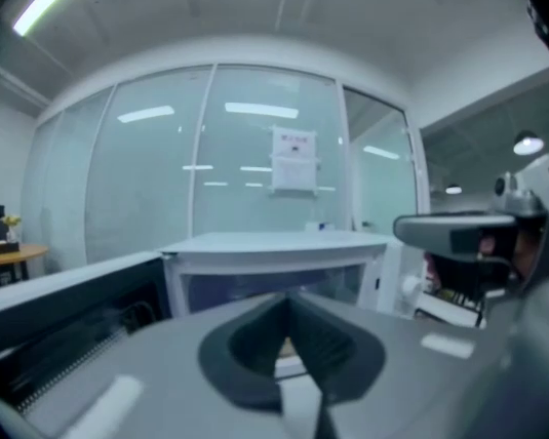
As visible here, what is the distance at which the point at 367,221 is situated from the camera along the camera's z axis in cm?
129.6

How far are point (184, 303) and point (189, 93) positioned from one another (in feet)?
4.546

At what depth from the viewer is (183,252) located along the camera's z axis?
0.176 meters

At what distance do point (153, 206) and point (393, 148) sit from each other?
2185mm

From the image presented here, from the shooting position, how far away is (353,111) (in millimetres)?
1147

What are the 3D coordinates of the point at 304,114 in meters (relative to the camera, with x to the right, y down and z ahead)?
(0.213, -0.787, 1.009)

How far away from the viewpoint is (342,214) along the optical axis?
103.1cm

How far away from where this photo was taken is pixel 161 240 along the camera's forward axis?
88.2 cm

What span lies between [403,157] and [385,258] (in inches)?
68.88

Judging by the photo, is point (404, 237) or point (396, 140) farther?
point (396, 140)

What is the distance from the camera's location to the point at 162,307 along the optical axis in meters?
0.150

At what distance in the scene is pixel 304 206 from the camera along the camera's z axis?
1.003m

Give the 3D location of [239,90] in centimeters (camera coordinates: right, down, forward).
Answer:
(-27.3, -96.1, 95.1)

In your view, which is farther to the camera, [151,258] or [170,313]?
[170,313]

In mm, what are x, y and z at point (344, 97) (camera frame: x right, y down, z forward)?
(604, -1084, 1081)

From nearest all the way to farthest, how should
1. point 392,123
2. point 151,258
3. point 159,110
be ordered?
point 151,258, point 159,110, point 392,123

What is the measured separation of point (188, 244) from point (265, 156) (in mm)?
876

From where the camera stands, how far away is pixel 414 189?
1251 millimetres

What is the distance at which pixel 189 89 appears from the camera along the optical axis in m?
0.902

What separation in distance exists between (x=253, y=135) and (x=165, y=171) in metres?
0.630

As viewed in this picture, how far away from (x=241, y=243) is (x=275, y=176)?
2.647 feet

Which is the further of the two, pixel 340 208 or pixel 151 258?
pixel 340 208

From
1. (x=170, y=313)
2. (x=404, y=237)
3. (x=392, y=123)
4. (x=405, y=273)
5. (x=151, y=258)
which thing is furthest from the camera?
(x=392, y=123)
